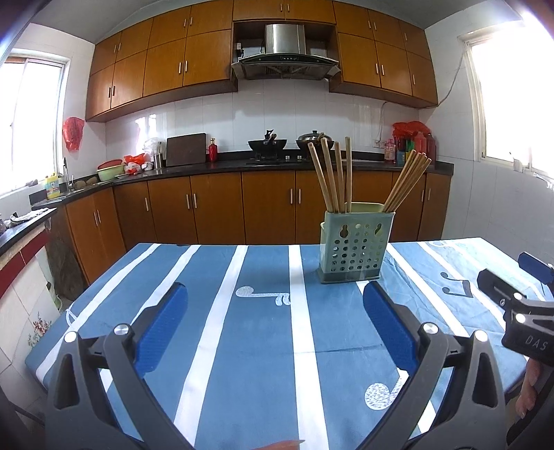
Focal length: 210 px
Depth reading at pixel (244, 285)? Tell me briefly. Answer: Roughly 0.4 m.
Depth reading at pixel (423, 217)? Tell me briefly. Answer: Roughly 1.6 m.
Depth reading at pixel (338, 167)? Tell me briefly. Answer: Roughly 0.3 m.
Depth reading at pixel (436, 238)? Tell me briefly. Answer: Roughly 1.7 m.
Depth reading at pixel (264, 219)? Tell me briefly. Answer: Roughly 1.6 m.
Depth reading at pixel (258, 169)? Tell me briefly. Answer: Roughly 1.4 m.
